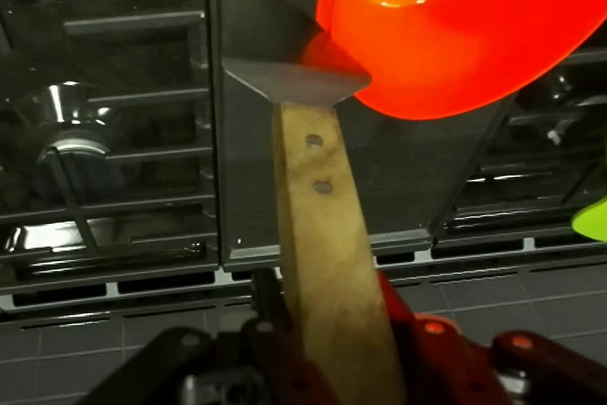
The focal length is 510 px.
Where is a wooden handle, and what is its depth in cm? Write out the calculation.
Position in the image: (326, 231)
Opposite edges: (282, 273), (371, 251)
Size in the image = √((371 - 282)² + (273 - 251)²) = 92 px
Physical size ≈ 2.8 cm
Distance = focal length · physical size / size in the image = 510 · 2.8 / 92 = 15.5 cm
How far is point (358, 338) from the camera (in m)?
0.14
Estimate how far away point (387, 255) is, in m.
0.59
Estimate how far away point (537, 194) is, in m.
0.52
